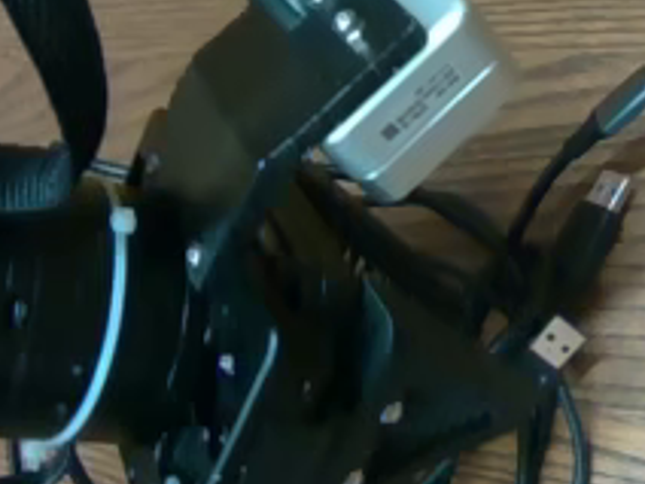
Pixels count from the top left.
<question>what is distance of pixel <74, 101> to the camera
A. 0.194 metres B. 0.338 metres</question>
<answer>A</answer>
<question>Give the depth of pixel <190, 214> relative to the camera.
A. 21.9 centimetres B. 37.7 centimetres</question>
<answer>A</answer>
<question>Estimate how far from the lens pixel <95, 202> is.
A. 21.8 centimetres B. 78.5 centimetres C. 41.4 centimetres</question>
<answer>A</answer>
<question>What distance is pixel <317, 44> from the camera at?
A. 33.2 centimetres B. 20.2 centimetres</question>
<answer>B</answer>
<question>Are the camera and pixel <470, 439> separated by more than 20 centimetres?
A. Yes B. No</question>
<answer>A</answer>
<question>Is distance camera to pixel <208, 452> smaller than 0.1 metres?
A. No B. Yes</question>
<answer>A</answer>
